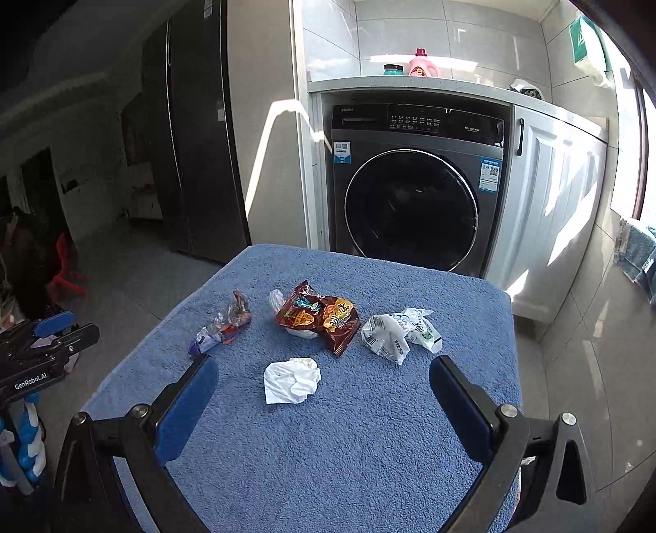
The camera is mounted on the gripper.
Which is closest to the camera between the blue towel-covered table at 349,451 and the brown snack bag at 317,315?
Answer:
blue towel-covered table
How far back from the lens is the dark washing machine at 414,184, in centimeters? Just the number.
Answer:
73.4
